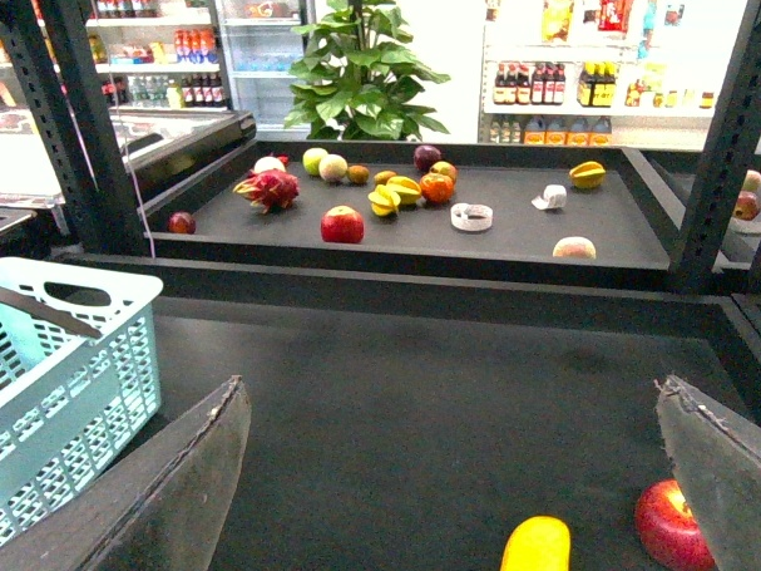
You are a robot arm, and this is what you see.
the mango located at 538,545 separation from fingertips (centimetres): 44.6
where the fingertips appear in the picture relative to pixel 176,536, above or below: above
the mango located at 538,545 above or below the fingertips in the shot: below
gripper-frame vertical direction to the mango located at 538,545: down
